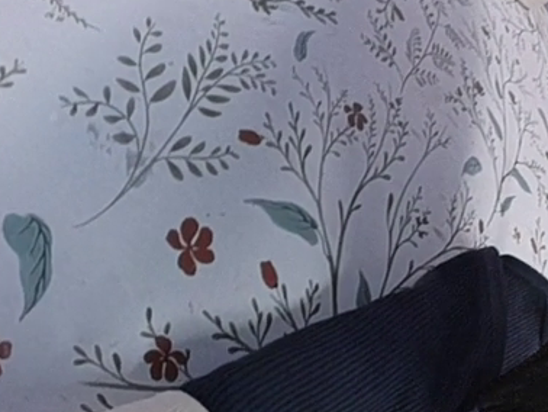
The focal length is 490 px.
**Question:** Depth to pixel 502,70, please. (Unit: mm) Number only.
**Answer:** 349

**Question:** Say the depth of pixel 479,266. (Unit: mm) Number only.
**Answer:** 203

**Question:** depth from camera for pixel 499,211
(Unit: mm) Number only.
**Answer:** 275

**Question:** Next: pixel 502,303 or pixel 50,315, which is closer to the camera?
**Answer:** pixel 50,315

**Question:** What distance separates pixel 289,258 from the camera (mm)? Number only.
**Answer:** 170

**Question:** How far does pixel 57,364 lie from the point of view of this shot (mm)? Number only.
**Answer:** 115

